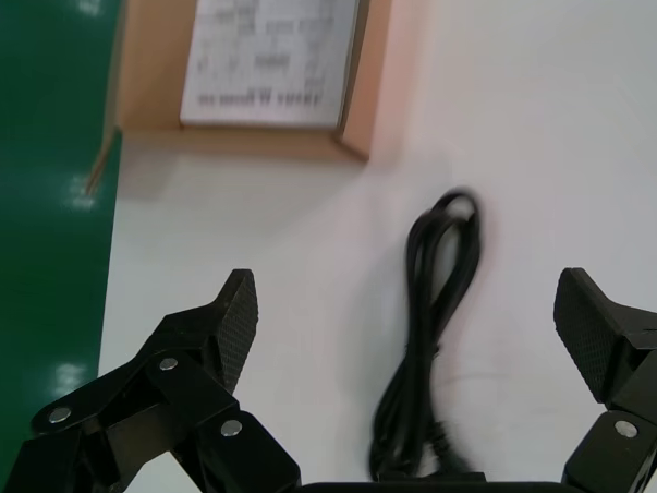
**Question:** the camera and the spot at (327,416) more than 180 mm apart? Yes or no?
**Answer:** Yes

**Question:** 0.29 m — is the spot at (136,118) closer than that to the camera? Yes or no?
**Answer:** No

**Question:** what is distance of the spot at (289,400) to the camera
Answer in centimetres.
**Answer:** ~36.0 cm

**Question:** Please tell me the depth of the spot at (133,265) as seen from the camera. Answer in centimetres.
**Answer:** ~43.4 cm

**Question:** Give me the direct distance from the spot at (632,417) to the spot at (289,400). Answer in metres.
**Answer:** ~0.305 m

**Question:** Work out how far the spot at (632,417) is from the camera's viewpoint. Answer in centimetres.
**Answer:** ~8.0 cm

